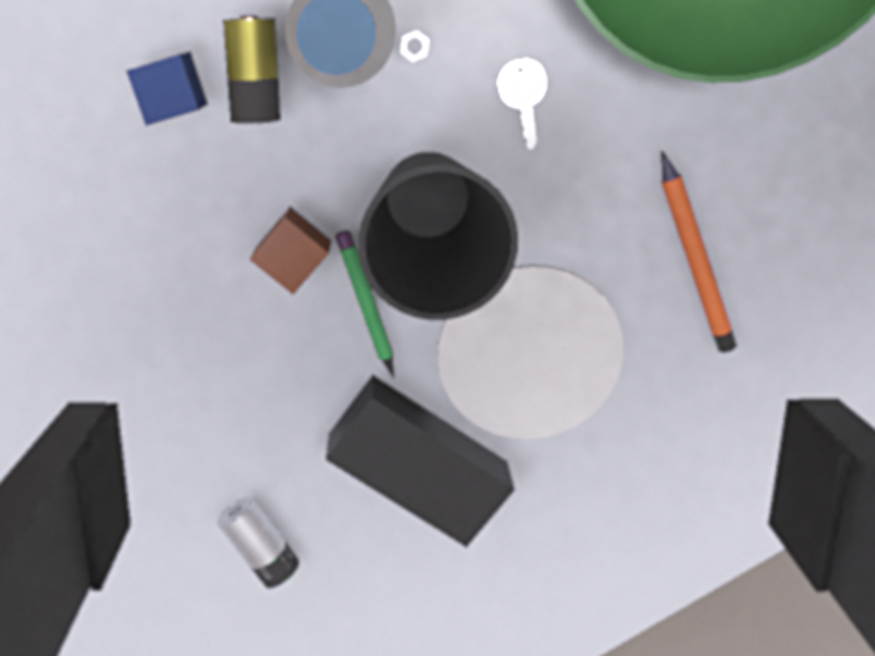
Sideways, where's the battery @ (x=252, y=70) compared to the fingertips in inches?
2.8 inches left

Determine the axial distance between the fingertips and the bottle. (in inches)
9.5 inches

Give the straight-line distance between the block @ (x=291, y=250) and the tool tip. (in inches)
13.7 inches

Robot self-check: advance 20 inches in gripper direction; still short of the cube @ (x=168, y=89)?
no

